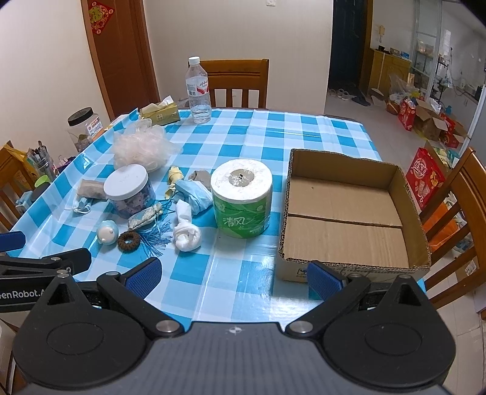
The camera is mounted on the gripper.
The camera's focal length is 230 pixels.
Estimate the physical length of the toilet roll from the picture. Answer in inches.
5.3

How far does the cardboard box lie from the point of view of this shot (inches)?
13.6

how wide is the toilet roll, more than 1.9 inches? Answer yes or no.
yes

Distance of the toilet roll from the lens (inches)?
12.6

